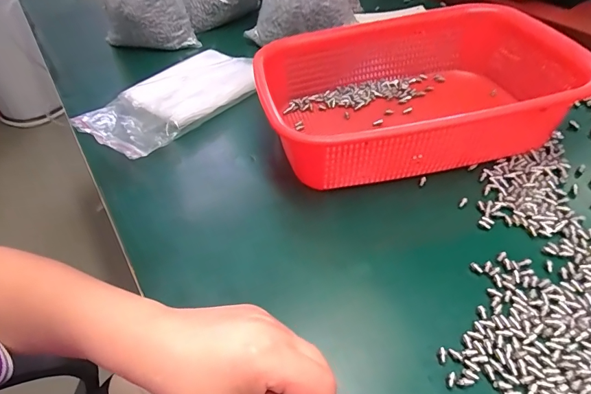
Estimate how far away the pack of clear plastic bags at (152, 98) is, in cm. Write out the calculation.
Opposite edges: (97, 142), (251, 60)
True size ≈ 23.1 cm
Size in pixels = sqrt((251 - 97)^2 + (142 - 60)^2) = 174 px
Focal length ≈ 390 px
Depth = focal length * true size / size in pixels = 390 * 23.1 / 174 = 51.8 cm
